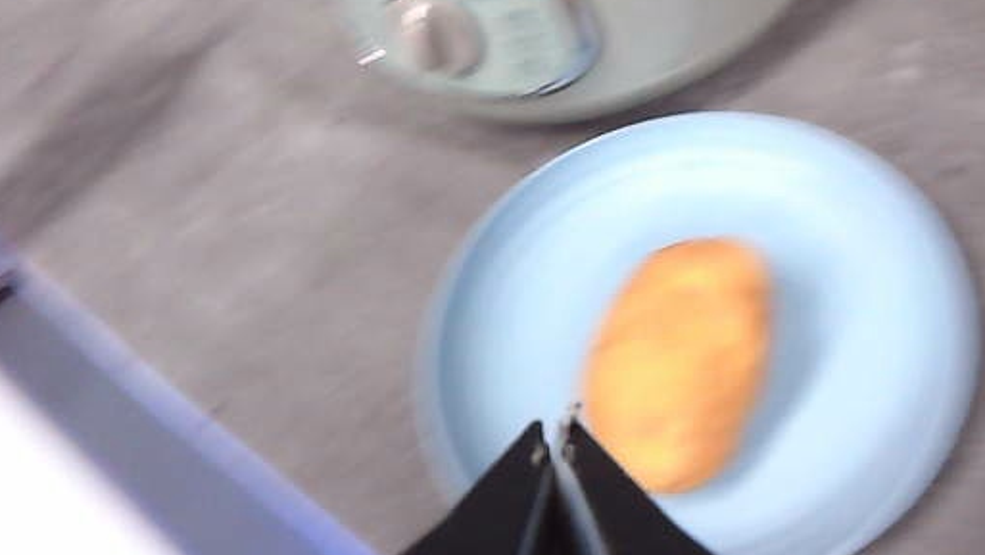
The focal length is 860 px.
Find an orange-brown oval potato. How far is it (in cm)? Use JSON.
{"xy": [682, 344], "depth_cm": 28.4}
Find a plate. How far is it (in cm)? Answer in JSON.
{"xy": [857, 417], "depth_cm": 31.2}
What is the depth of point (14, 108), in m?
0.537
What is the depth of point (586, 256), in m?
0.372
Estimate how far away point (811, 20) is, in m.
0.416
